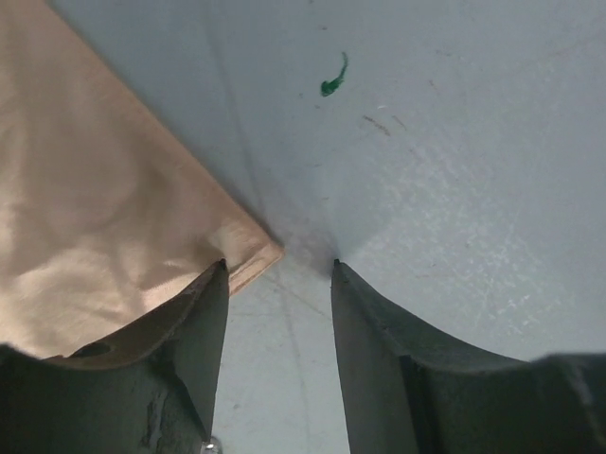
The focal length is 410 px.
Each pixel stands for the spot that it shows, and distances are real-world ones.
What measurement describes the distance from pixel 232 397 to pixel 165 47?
0.159 meters

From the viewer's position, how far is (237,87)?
11.5cm

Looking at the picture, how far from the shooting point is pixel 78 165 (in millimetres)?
127

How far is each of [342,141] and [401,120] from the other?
0.72 inches

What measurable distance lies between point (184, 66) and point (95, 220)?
0.211 ft

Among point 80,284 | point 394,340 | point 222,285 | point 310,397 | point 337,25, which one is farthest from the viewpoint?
point 310,397

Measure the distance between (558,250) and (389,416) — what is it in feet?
0.360

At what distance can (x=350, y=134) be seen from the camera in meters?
0.124

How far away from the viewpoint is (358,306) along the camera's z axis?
10.4 centimetres

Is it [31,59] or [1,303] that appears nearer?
[31,59]

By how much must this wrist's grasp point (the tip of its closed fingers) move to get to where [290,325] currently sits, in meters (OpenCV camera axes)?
(0.003, 0.024, 0.020)

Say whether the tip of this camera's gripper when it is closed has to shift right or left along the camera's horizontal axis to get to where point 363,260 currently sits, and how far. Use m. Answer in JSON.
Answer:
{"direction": "right", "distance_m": 0.031}

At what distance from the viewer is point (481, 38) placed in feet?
0.361

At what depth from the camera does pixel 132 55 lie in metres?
0.110

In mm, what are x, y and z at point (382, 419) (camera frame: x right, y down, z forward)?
(15, 37, 79)

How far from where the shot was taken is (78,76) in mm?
112

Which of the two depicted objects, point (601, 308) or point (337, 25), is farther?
point (601, 308)

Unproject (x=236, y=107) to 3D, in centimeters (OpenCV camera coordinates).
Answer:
(-2.0, -3.5, 11.9)

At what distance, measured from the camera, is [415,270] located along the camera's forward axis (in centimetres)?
15.4

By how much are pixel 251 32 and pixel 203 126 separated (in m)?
0.030

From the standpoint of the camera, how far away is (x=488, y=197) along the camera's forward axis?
137 millimetres

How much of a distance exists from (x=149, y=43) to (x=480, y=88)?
9.3 centimetres

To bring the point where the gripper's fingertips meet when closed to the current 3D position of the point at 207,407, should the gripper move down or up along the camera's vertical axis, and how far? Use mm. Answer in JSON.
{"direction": "down", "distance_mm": 32}

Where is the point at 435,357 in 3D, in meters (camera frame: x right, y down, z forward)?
(0.023, 0.023, 0.072)

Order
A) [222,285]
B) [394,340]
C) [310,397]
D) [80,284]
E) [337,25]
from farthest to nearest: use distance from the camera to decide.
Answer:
[310,397] > [80,284] > [222,285] > [337,25] > [394,340]

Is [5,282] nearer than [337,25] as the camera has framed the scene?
No

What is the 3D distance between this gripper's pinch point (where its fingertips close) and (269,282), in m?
0.009
